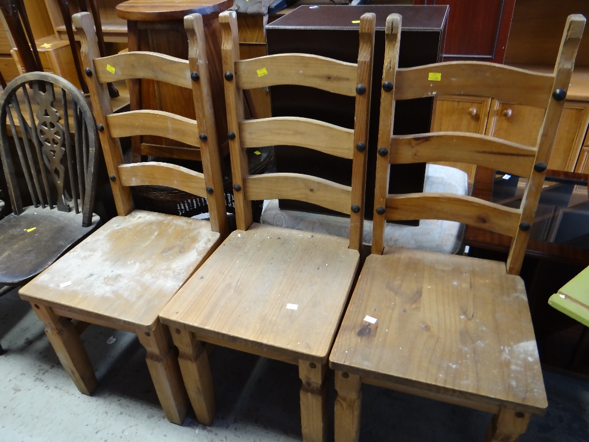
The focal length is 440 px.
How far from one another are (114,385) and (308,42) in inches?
52.4

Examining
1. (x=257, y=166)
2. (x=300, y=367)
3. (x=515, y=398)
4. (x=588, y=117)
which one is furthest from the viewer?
(x=588, y=117)

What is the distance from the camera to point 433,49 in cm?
116

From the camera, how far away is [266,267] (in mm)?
1283

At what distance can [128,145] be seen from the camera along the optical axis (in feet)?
6.24

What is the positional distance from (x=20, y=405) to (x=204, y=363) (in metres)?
0.74

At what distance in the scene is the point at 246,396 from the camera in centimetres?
153

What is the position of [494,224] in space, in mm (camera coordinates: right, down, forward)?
(536, 9, 1188)

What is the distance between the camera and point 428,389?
3.19 feet

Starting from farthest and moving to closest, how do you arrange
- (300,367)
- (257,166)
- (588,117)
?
(588,117)
(257,166)
(300,367)

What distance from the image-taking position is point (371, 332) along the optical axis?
1.07 m

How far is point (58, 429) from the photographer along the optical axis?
4.73 ft

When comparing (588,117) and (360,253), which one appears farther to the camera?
(588,117)

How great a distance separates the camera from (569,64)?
947 mm

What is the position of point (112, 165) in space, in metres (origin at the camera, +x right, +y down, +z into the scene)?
(-0.61, -0.19, 1.49)

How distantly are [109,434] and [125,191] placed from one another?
80 cm

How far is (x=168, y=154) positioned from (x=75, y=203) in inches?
15.7

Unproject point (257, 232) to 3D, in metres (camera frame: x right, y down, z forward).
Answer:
(-0.12, 0.04, 1.43)

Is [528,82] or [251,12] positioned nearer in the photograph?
[528,82]

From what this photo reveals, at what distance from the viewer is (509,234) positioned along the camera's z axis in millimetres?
1183

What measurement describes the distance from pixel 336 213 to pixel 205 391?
727mm

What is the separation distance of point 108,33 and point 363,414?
2.15 meters

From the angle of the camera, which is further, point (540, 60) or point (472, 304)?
point (540, 60)
